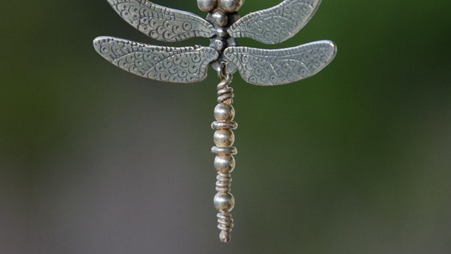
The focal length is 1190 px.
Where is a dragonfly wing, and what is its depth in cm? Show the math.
Location: (157, 59)
Edges: (95, 48), (207, 67)
Apparent size = sqrt((207 - 95)^2 + (67 - 48)^2) = 114 px
Real size ≈ 1.9 cm
Distance = focal length * real size / apparent size = 1190 * 1.9 / 114 = 19.8 cm
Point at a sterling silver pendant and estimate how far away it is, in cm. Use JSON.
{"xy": [217, 54], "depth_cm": 19.8}
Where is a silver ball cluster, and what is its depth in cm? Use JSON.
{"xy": [219, 5], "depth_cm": 19.6}
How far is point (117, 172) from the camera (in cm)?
26.3
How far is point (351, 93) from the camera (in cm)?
25.3
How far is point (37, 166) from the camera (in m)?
0.266
